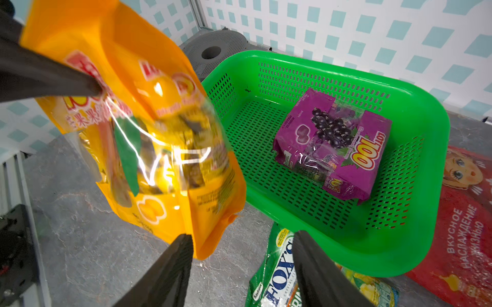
### If the orange candy pack at (x=171, y=183) switched sides relative to the gripper, would it end up on the camera's right?
yes

### If the camera's near clipping plane were pushed steadily outward, which of the purple candy pack at (x=330, y=140) or the orange candy pack at (x=171, y=183) would get clipped first?
the orange candy pack

### Would you be wrong to say the green basket at (x=375, y=237) is in neither the centre nor the left of the picture?
no

### Relative to the orange candy pack at (x=171, y=183), does the purple candy pack at (x=330, y=140) belong to the foreground or the background of the shot?
the background

### Is it wrong to say the purple candy pack at (x=330, y=140) isn't to the left of the orange candy pack at (x=171, y=183)?
no

